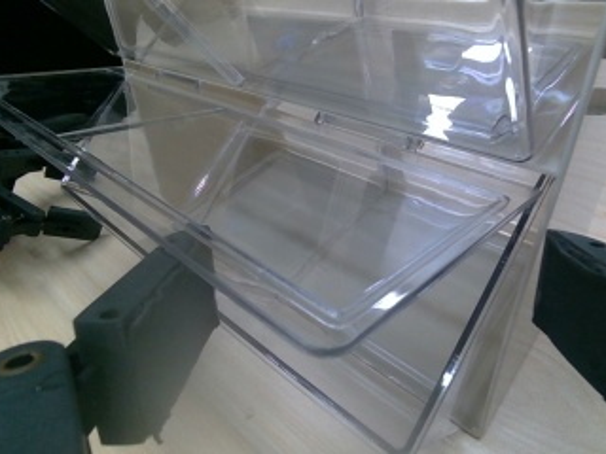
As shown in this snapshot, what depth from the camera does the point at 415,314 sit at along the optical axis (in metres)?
0.23

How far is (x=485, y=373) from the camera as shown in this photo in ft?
0.53

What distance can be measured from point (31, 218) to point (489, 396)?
12.75 inches

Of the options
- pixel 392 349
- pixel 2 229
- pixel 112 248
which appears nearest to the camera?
pixel 392 349

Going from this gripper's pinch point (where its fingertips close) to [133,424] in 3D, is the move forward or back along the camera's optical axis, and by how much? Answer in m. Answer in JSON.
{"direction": "back", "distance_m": 0.040}

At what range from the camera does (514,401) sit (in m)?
0.19

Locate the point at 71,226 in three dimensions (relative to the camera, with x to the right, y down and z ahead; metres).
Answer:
(-0.182, -0.001, 0.341)

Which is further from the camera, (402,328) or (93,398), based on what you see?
(402,328)

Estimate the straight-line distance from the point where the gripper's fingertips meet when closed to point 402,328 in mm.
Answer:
132

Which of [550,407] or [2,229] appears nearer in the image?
[550,407]

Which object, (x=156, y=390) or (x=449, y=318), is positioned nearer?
(x=156, y=390)

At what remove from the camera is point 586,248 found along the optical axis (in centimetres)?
7.8

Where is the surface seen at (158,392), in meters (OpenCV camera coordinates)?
(-0.025, 0.029, 0.075)

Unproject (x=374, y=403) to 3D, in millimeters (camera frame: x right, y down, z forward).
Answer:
(36, 89, 204)

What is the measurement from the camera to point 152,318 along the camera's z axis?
72 millimetres

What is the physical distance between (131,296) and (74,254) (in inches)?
12.76

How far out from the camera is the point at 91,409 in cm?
6.9

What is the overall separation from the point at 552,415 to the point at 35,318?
332mm

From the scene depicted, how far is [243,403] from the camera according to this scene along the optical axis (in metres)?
0.22

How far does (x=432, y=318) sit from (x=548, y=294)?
147 mm

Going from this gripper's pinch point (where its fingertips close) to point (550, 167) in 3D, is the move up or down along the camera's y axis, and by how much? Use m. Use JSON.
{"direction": "up", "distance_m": 0.023}

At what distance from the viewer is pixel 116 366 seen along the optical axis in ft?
0.22

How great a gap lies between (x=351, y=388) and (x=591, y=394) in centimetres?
11.4

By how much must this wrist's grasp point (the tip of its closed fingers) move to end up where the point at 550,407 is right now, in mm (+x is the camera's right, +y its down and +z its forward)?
(96, 78, 70)

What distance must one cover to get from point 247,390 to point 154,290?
172 millimetres

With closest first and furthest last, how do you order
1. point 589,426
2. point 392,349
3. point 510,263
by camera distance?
point 510,263 < point 589,426 < point 392,349

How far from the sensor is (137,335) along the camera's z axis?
6.8cm
